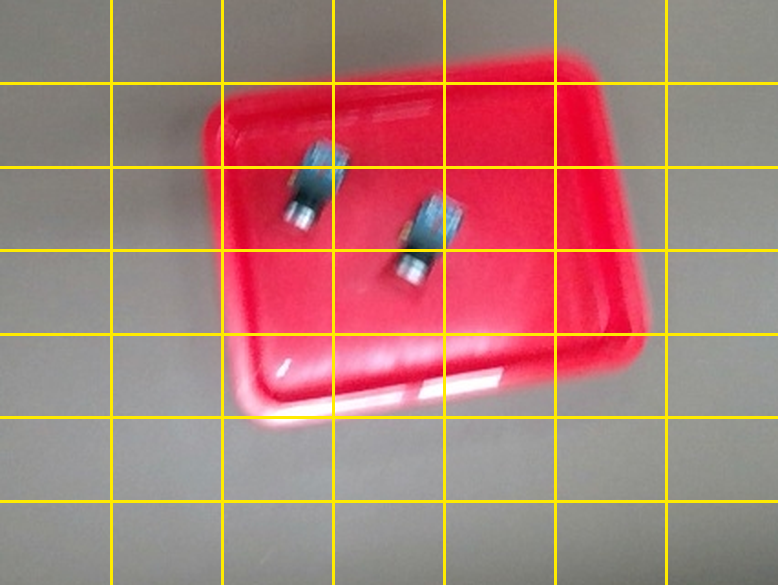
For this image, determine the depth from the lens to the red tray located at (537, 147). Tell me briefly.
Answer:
About 0.61 meters from the camera.
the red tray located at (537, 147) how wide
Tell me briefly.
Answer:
It measures about 0.33 meters.
